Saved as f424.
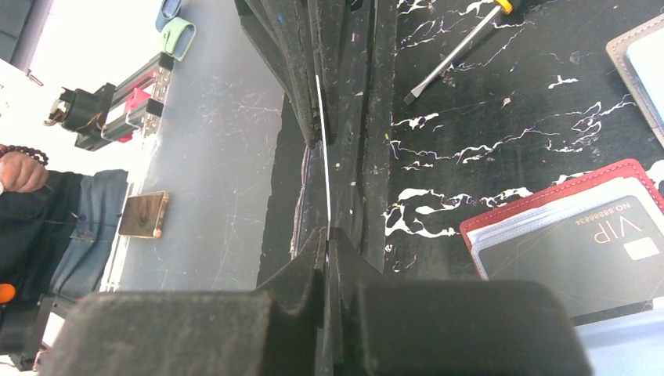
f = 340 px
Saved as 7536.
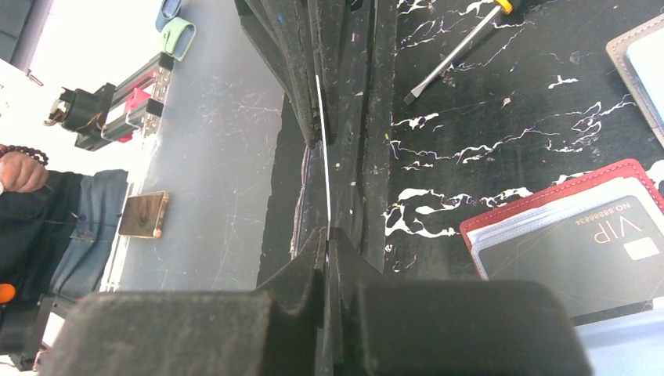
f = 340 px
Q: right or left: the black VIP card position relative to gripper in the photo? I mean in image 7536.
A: right
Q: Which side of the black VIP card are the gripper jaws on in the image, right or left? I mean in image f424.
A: left
